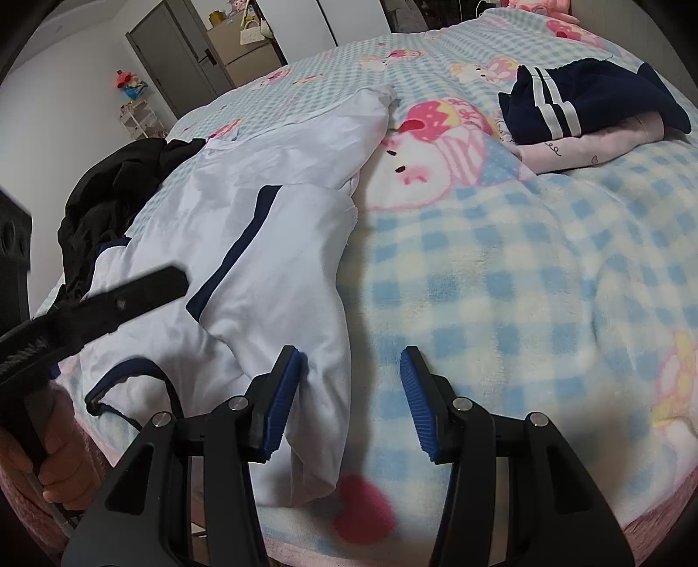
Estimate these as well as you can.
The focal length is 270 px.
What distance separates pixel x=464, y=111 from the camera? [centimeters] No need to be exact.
23 cm
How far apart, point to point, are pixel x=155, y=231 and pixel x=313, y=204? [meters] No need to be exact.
0.24 m
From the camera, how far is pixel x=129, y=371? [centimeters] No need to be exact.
17 cm
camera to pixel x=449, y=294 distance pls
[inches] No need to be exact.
5 in
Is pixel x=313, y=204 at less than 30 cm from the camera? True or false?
True
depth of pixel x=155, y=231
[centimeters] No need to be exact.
27 cm
